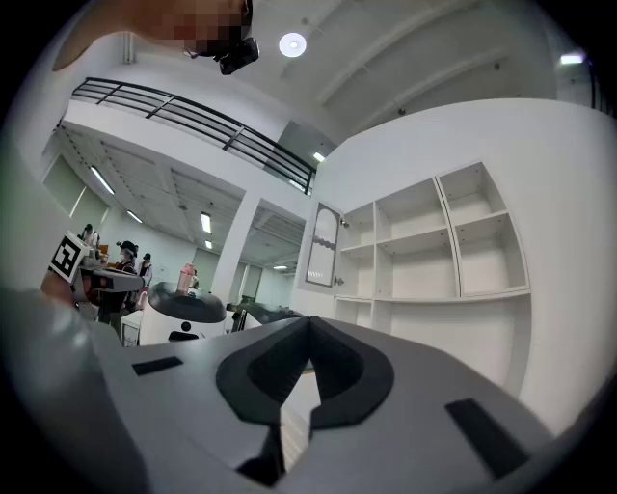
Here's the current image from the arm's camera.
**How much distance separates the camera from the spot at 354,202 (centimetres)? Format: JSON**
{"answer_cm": 149}

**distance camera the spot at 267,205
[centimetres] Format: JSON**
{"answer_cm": 205}

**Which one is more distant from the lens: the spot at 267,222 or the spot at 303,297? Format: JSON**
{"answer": "spot at 267,222"}

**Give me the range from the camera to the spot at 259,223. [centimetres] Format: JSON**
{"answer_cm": 283}

